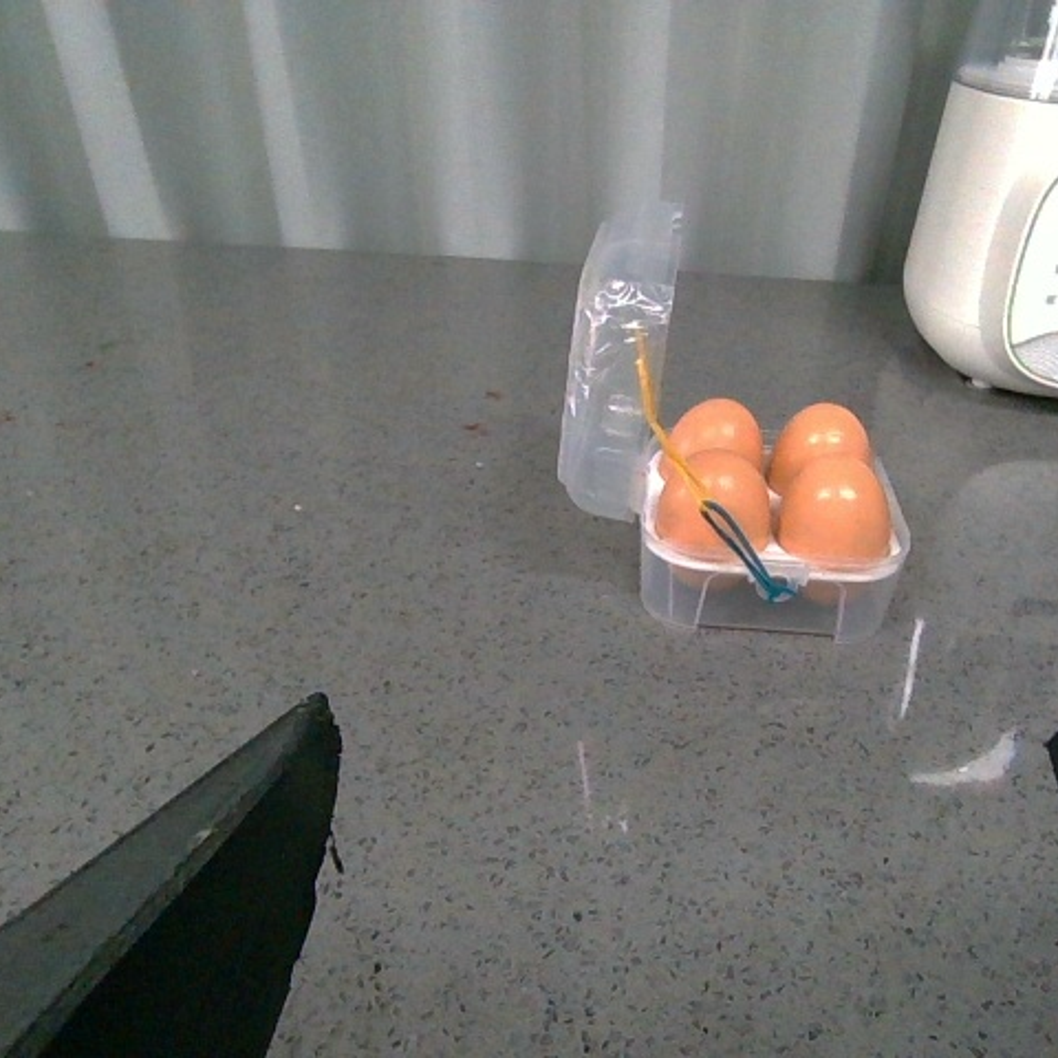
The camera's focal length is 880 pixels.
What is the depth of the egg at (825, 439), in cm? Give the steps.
True span ≈ 3.7 cm
Endpoints: (772, 458), (861, 427)
Span in the image = √((861 − 772)² + (458 − 427)²) = 94 px
Depth = focal length × true span ÷ span in the image = 880 × 3.7 ÷ 94 = 34.6 cm
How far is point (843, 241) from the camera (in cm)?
73.4
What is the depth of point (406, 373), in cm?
53.6
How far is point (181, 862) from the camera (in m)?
0.071
